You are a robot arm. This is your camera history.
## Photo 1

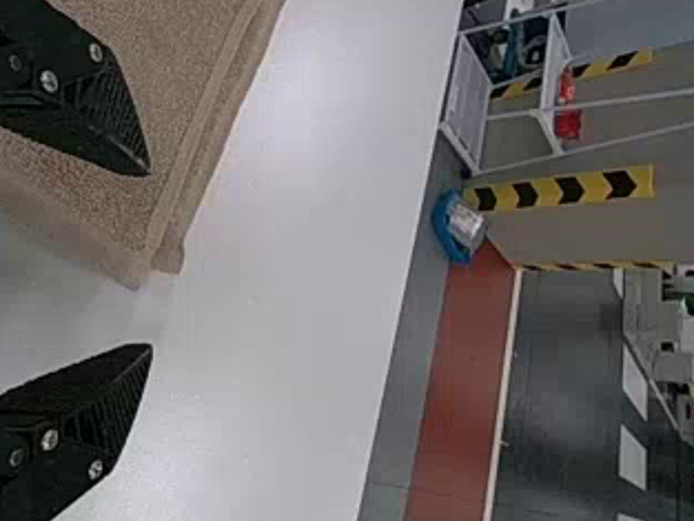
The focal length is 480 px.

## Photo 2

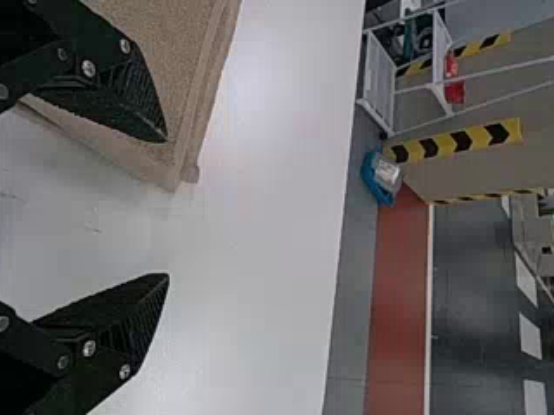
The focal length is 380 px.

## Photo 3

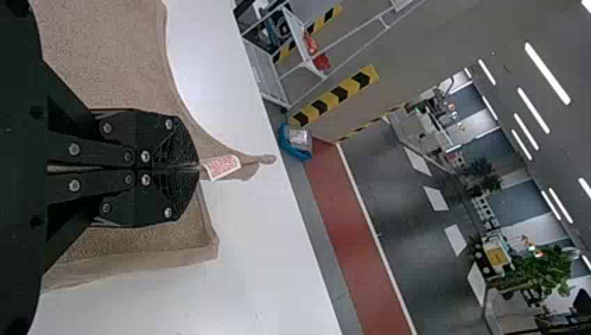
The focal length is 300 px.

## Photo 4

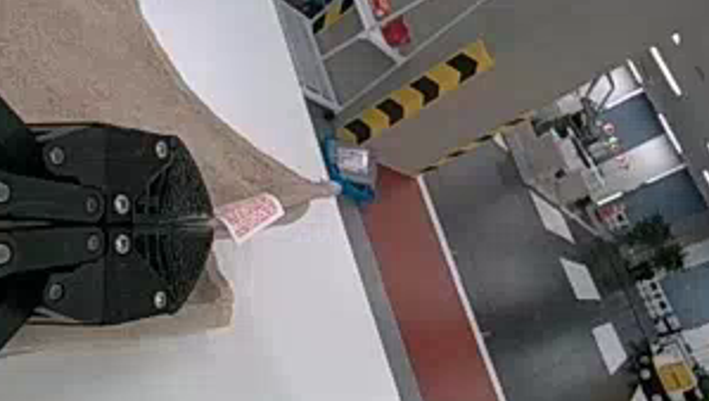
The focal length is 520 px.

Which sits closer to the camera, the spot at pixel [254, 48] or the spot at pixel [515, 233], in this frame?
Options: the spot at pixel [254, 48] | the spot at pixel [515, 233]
the spot at pixel [254, 48]
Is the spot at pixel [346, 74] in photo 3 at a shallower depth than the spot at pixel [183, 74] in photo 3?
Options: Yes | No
No
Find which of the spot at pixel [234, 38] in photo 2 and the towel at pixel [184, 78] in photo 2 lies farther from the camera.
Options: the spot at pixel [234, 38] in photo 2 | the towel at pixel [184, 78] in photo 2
the spot at pixel [234, 38] in photo 2
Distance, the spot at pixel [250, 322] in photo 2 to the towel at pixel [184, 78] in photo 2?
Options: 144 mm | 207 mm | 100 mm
207 mm
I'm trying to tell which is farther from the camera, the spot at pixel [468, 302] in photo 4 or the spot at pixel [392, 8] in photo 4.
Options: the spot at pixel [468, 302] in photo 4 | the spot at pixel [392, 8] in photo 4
the spot at pixel [468, 302] in photo 4
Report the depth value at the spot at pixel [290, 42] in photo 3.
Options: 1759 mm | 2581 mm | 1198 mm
2581 mm
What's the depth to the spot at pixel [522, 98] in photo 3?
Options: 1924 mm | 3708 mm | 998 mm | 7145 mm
7145 mm
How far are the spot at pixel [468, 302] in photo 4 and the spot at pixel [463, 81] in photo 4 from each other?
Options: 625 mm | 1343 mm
1343 mm
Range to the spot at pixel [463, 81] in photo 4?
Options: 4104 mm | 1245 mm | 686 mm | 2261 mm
2261 mm
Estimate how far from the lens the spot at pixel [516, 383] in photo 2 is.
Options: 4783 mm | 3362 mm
4783 mm
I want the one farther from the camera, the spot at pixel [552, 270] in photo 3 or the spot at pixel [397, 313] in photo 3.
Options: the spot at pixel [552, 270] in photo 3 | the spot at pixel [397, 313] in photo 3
the spot at pixel [552, 270] in photo 3
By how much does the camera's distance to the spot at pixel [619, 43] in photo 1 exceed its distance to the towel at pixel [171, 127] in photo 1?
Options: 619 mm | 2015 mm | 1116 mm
2015 mm
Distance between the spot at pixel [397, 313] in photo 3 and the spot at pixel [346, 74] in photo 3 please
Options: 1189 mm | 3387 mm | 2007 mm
2007 mm
